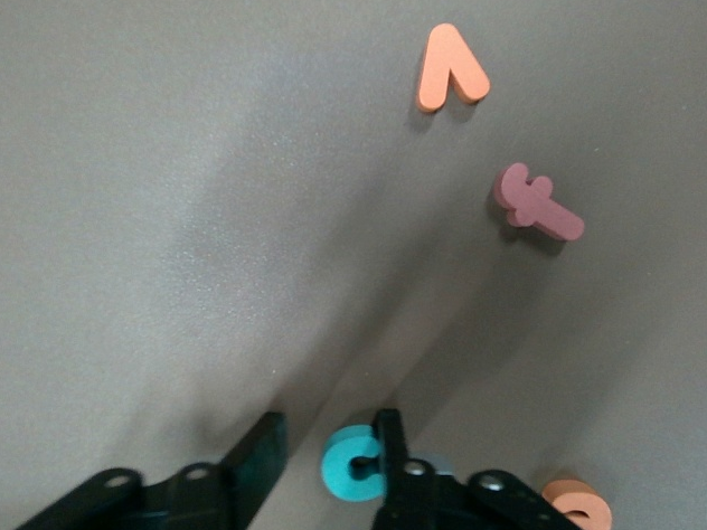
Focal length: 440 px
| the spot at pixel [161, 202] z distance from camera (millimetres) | 140 |
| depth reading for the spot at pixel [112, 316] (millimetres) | 143 |
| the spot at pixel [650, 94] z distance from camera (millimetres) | 145 |
